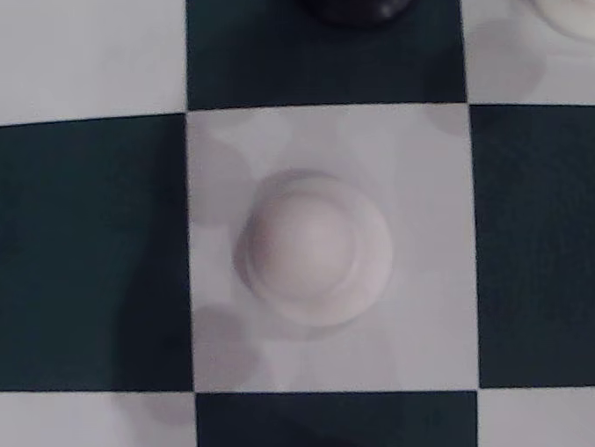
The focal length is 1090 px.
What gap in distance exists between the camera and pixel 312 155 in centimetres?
14.0

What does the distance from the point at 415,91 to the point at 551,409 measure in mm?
45

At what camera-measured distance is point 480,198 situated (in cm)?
13.8

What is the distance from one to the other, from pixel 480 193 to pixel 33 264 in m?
0.06

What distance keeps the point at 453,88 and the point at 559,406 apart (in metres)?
0.04

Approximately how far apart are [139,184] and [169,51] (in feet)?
0.06

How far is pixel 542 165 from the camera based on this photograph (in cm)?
13.7

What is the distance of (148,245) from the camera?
0.14 metres

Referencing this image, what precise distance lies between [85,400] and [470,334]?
0.05 m

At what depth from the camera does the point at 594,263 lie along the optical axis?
136 millimetres

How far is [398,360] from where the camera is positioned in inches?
5.41

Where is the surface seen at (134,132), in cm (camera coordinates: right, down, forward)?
(-2.1, -1.2, 14.2)

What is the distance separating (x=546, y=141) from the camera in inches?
5.40

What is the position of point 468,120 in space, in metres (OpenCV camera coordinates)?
(0.022, -0.014, 0.138)

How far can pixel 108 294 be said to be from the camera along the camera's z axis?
0.14 metres

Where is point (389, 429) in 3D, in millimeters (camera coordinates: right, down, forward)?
(12, 26, 137)

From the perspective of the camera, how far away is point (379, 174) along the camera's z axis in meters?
0.14

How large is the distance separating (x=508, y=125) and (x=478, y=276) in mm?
20
